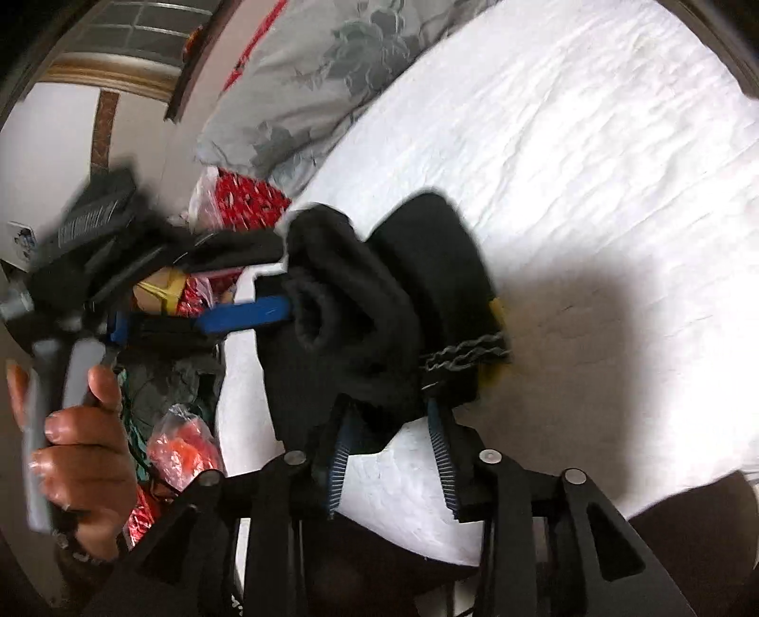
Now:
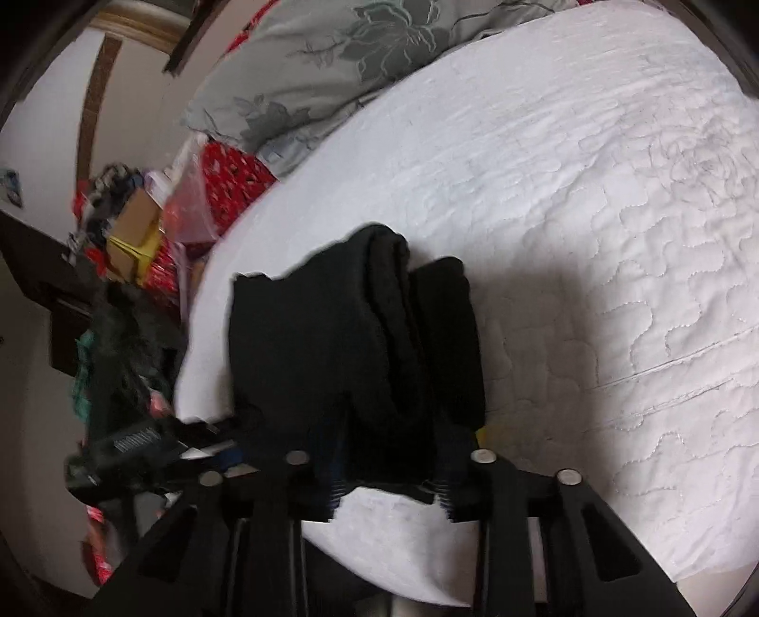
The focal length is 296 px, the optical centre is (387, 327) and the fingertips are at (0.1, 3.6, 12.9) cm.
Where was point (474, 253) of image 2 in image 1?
[466, 188]
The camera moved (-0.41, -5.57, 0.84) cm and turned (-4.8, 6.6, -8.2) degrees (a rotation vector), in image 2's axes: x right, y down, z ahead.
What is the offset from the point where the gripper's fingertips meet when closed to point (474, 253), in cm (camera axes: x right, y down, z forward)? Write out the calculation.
Match in image 1: (466, 188)
Lens distortion: too large to triangulate
Depth ≈ 16.3 cm
Right of the camera ≈ 5.1 cm
Down from the camera ≈ -4.3 cm
From the fingertips = (right, down, depth) − fingertips = (5.1, -4.3, 16.3) − (0.1, 3.6, 12.9) = (5.0, -7.9, 3.4) cm
Between the fingers? no
